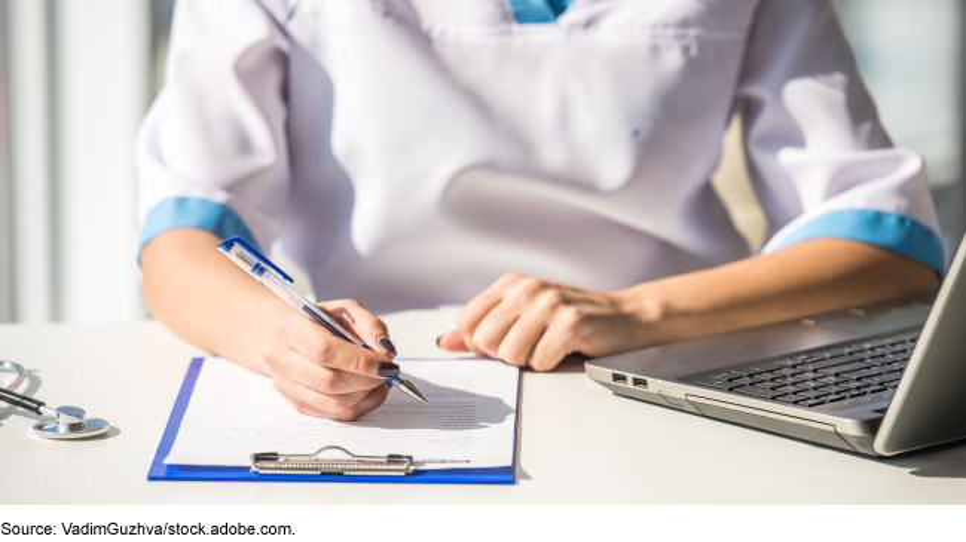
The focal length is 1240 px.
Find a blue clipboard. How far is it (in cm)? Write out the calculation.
Pixel: (302, 477)
Edges: (159, 444), (513, 483)
Apparent size = √((513 - 159)² + (483 - 444)²) = 356 px
Actual size ≈ 20.4 cm
Depth = focal length · actual size / apparent size = 1240 · 20.4 / 356 = 71.1 cm
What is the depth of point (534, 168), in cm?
114.7
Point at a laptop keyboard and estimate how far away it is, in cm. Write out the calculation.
Pixel: (821, 373)
Edges: (684, 379), (907, 364)
Apparent size = √((907 - 684)² + (379 - 364)²) = 224 px
Actual size ≈ 14.6 cm
Depth = focal length · actual size / apparent size = 1240 · 14.6 / 224 = 80.8 cm
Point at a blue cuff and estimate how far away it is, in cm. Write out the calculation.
Pixel: (876, 233)
Edges: (782, 239), (941, 244)
Apparent size = √((941 - 782)² + (244 - 239)²) = 159 px
Actual size ≈ 13.8 cm
Depth = focal length · actual size / apparent size = 1240 · 13.8 / 159 = 107.6 cm
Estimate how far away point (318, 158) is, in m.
1.169
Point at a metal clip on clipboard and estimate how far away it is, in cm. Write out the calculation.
Pixel: (332, 464)
Edges: (251, 462), (412, 465)
Apparent size = √((412 - 251)² + (465 - 462)²) = 161 px
Actual size ≈ 9.2 cm
Depth = focal length · actual size / apparent size = 1240 · 9.2 / 161 = 70.9 cm
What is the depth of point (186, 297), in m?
0.969
